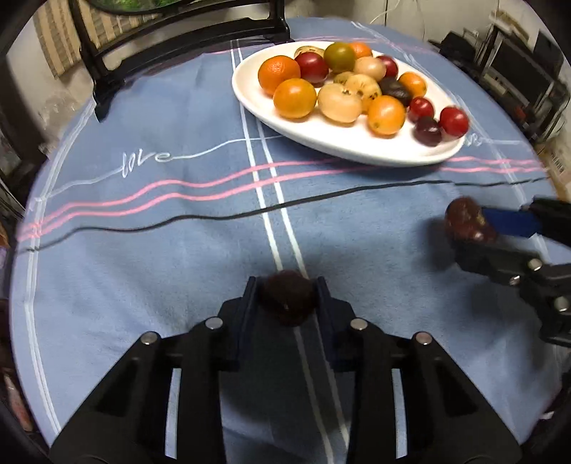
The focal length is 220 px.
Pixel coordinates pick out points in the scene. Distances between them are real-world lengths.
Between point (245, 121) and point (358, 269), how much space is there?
0.162 m

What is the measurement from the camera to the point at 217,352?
67 mm

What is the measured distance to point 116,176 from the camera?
0.166 metres

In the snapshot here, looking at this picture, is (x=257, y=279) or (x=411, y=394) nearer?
(x=411, y=394)

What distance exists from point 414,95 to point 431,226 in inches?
6.71

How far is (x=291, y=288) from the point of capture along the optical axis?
0.360 feet

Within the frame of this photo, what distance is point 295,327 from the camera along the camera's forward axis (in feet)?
0.389

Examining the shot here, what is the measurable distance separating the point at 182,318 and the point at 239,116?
182 mm

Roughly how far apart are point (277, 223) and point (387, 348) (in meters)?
0.104

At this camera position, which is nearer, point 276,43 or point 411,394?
point 411,394

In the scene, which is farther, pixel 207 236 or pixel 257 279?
pixel 207 236

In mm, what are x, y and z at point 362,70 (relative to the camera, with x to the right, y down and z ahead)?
(87, -177, 192)

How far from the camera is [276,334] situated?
0.116 meters

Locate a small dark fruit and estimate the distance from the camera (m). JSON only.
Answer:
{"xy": [287, 302], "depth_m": 0.105}

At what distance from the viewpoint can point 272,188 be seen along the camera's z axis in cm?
15.5

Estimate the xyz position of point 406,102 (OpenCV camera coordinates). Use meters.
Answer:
(0.131, -0.134, 0.183)

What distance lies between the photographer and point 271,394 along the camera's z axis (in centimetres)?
9.9

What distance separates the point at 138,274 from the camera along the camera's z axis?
12.7 cm
